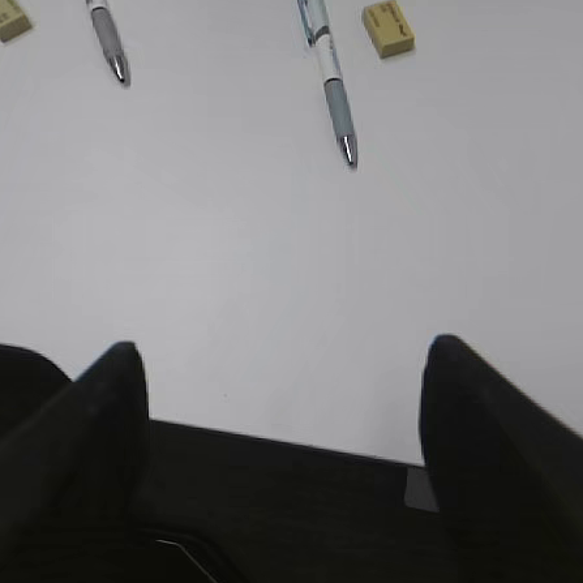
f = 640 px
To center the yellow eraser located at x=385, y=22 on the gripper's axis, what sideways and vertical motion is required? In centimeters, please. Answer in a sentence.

The in-plane displacement from the gripper axis to the yellow eraser located at x=385, y=22 amounts to 6.5 cm right and 4.0 cm up.

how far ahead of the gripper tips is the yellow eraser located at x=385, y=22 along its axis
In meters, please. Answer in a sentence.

Along the gripper's pointing direction, the yellow eraser located at x=385, y=22 lies ahead of the fingertips by 0.305 m.

